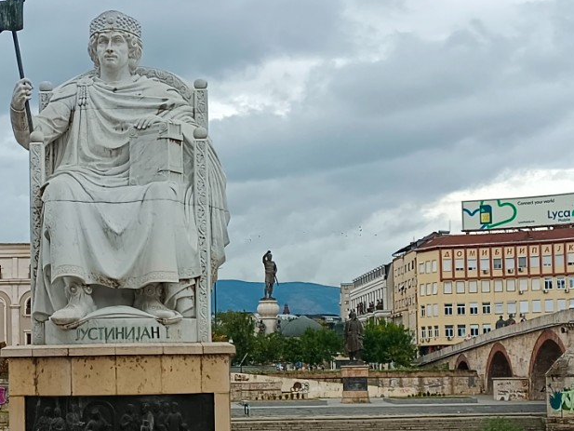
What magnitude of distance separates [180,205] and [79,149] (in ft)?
4.04

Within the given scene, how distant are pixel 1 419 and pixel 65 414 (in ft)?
119

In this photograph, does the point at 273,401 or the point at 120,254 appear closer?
the point at 120,254

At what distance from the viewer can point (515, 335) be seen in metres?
60.7

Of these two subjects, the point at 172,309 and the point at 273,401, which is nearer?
the point at 172,309

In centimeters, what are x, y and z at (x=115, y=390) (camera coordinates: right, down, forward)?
(-151, 154, 985)

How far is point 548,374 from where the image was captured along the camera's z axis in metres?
50.5

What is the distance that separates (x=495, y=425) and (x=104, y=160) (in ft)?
54.9

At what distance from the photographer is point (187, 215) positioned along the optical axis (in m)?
11.0

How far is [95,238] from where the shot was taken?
1051 cm

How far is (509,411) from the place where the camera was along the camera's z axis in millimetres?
48509

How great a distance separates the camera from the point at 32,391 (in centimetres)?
988

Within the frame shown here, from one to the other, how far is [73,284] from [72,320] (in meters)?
0.42

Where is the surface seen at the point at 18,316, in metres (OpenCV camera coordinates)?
(-17.25, 6.47, 71.52)

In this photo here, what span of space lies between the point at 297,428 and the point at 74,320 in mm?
32940

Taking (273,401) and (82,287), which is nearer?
(82,287)

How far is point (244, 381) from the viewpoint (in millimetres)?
59343

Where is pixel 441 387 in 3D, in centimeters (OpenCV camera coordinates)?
(879, 993, 6600)

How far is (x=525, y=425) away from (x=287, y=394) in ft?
56.0

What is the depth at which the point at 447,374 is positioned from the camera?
217ft

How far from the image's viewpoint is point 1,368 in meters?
59.3
